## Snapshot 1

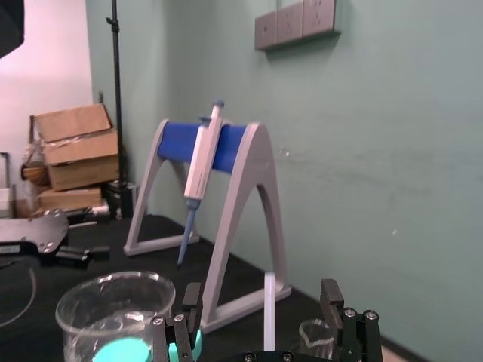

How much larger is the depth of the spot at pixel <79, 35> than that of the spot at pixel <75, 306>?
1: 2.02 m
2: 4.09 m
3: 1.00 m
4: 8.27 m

1

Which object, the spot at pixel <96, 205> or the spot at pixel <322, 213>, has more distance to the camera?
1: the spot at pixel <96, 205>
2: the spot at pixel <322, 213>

1

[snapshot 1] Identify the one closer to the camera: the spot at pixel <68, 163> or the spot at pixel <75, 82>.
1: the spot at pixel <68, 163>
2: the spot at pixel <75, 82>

1

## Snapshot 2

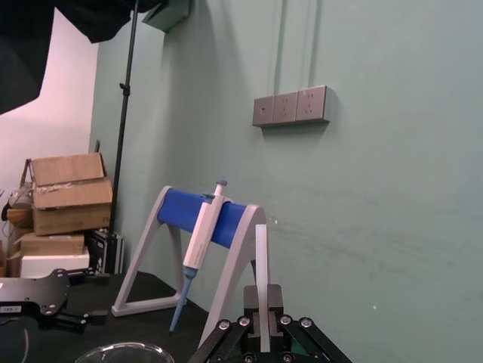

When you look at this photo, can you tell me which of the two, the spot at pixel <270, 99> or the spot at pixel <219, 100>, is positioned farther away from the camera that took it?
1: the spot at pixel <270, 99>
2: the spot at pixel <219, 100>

2

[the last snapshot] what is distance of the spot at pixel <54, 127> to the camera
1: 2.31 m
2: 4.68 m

1

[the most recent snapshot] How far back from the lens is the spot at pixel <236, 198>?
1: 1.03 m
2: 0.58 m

1

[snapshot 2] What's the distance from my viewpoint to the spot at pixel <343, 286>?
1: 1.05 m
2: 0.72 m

2

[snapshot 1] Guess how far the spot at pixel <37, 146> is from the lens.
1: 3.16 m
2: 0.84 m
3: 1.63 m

3

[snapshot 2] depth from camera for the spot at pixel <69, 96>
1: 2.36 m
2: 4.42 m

1

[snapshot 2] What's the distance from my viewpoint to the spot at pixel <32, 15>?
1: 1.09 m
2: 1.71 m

1

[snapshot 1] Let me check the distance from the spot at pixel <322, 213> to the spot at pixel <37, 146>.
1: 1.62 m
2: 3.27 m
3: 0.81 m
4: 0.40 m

1

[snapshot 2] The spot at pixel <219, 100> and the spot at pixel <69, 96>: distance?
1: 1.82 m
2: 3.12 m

1

